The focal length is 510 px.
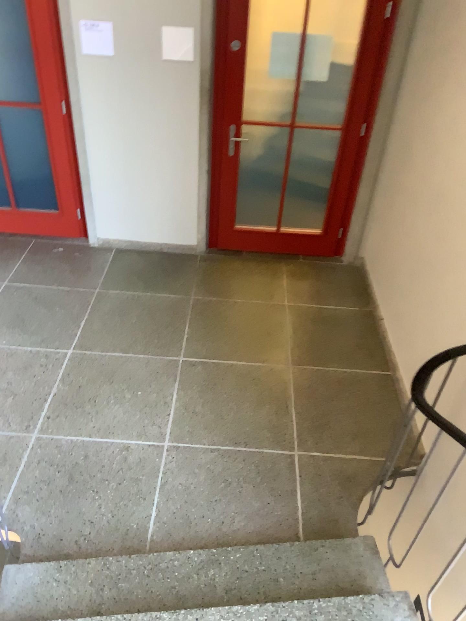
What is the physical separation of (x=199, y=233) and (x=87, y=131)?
46.0 inches

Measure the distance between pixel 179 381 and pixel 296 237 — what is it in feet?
5.98

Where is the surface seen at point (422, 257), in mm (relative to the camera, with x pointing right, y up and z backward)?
(1132, 278, -3051)

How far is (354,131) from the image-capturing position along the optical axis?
3779 mm

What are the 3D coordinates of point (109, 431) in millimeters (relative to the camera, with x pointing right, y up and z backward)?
(-690, -719, -2879)

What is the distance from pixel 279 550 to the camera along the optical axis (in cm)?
228

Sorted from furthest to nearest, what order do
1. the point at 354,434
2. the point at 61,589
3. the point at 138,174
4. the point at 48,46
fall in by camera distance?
the point at 138,174 > the point at 48,46 > the point at 354,434 > the point at 61,589

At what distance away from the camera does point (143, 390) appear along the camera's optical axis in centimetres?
314

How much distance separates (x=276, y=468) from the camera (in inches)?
109

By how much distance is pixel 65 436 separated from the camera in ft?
9.31

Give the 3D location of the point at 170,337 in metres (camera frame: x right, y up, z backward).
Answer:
(-0.43, -0.23, -3.53)

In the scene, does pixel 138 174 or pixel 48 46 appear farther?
pixel 138 174

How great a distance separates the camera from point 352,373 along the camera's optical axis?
3.35 metres

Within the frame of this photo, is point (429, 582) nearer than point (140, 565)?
No

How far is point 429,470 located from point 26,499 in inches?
80.9

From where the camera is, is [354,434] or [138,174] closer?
[354,434]

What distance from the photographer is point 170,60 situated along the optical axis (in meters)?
3.50

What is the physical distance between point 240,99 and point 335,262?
5.14 feet

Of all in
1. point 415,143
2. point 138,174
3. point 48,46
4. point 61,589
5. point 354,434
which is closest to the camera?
point 61,589

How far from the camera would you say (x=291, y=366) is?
133 inches

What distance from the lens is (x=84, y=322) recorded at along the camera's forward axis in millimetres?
3598

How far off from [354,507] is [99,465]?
1335 millimetres

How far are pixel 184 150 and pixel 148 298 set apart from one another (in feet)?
3.81
